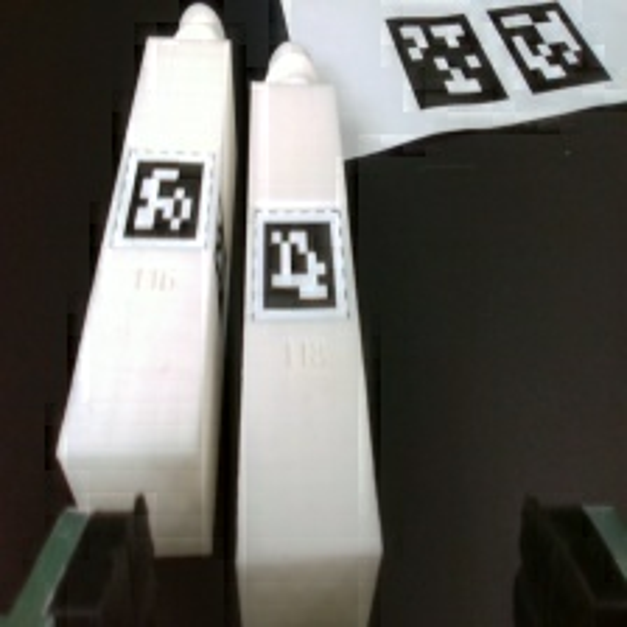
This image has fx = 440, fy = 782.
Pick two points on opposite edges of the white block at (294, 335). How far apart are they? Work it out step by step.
True span ≈ 3.0 cm
Edge pixels: (244, 335), (359, 335)
Apparent span = 359 - 244 = 115 px
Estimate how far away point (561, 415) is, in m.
0.146
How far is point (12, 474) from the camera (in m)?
0.129
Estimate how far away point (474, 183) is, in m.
0.191
